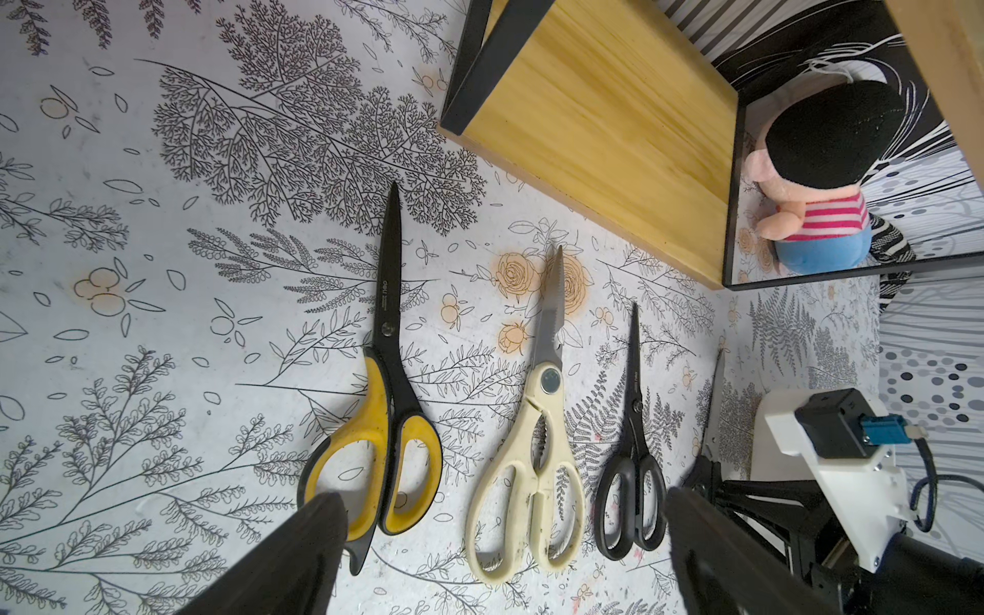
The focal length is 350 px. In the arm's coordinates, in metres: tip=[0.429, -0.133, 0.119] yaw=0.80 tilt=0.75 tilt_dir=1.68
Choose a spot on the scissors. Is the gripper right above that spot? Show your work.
Scissors: pixel (391, 421)
Going straight down, the gripper lands at: (404, 431)
Offset right in the image ≈ -0.006 m
Offset up in the image ≈ 0.005 m
Image right, in the arm's axes = (cos(yaw), sin(yaw)) = (cos(0.80), sin(0.80)) = (0.697, 0.717)
Image up, in the arm's axes = (-sin(yaw), cos(yaw)) = (-0.717, 0.697)
Move = offset right × image right + offset up × image up = -0.006 × (0.697, 0.717) + 0.005 × (-0.717, 0.697) = (-0.008, -0.001) m
Goal = tip + move = (0.429, -0.133) + (-0.008, -0.001) = (0.421, -0.134) m
Distance to move = √((-0.008)² + (-0.001)²) = 0.008 m
Lined up (within 0.02 m)? 0.008 < 0.02, so yes
